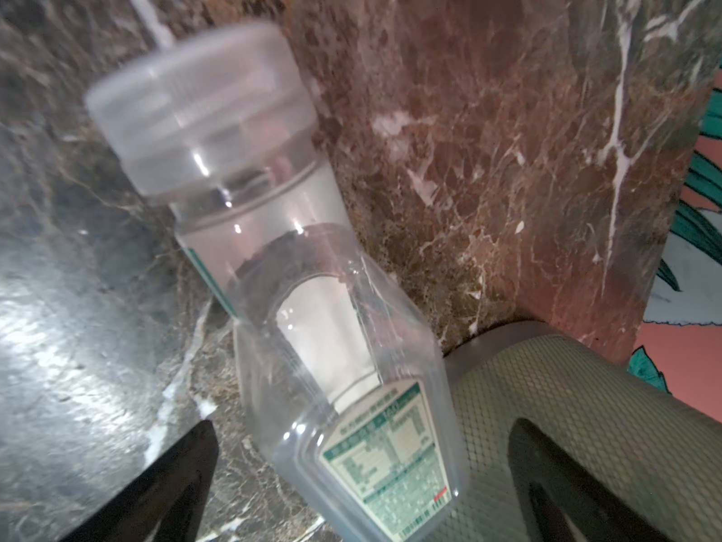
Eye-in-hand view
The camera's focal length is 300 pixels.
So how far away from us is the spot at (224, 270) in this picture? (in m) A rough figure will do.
~0.07 m.
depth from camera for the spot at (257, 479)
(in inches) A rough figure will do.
~6 in.
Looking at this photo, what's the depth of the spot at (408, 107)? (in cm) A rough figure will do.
~11 cm.
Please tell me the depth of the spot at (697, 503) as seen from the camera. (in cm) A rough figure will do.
~11 cm.
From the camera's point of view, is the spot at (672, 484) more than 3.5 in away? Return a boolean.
True
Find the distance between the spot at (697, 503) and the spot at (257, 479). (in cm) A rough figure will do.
~18 cm.
